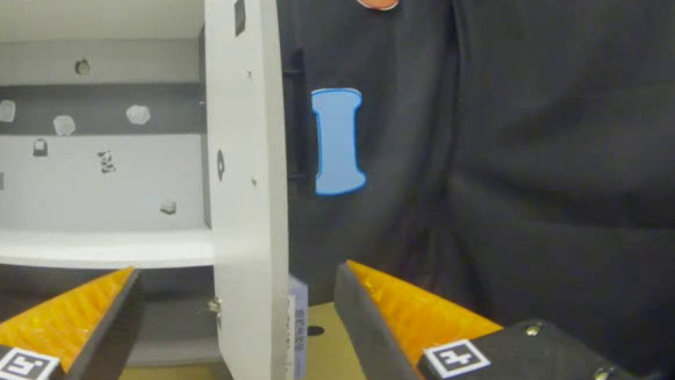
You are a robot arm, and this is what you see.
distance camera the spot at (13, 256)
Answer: about 38.6 centimetres
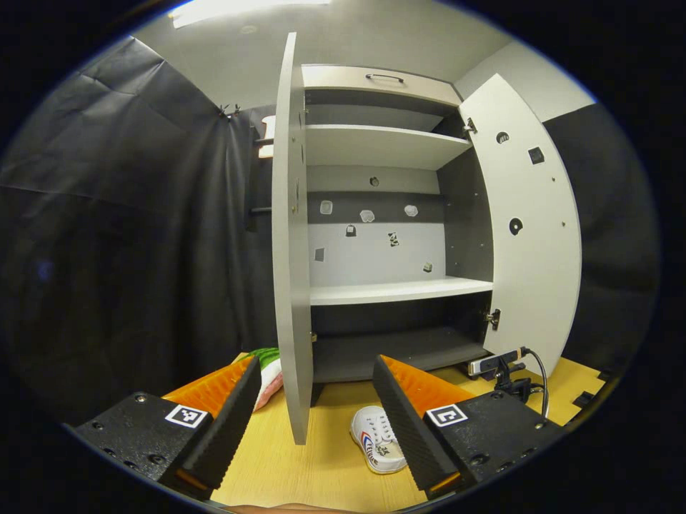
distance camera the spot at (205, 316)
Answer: about 72.6 centimetres
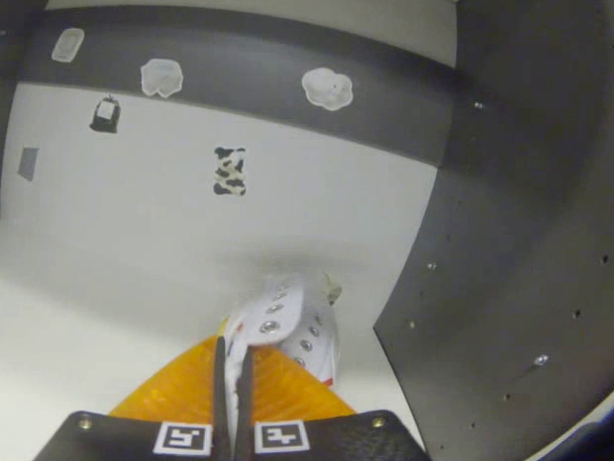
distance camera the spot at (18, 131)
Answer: about 25.3 centimetres
